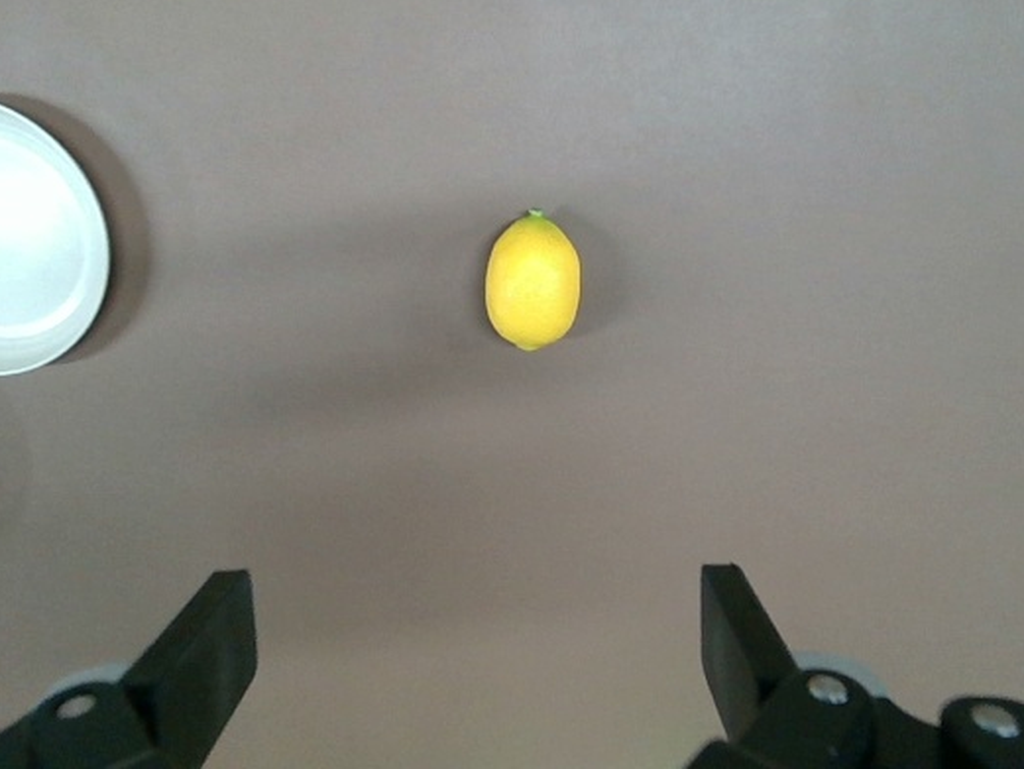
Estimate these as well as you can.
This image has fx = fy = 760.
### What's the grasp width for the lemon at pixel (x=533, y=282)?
6.2 centimeters

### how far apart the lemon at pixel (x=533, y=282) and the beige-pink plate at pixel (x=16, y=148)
36.7 centimeters

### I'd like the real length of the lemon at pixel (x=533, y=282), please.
9.1 centimeters

